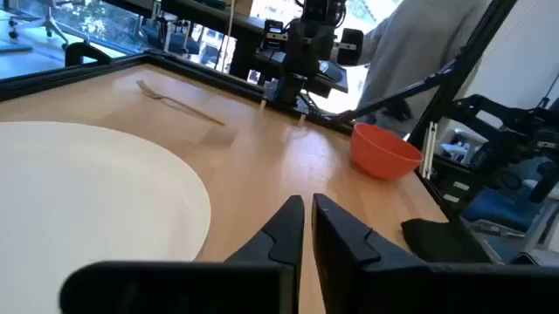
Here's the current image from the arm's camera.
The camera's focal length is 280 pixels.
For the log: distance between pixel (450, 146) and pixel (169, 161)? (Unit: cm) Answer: Around 230 cm.
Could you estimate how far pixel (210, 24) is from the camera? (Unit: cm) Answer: Around 101 cm.
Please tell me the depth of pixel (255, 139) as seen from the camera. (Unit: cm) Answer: Around 53 cm.
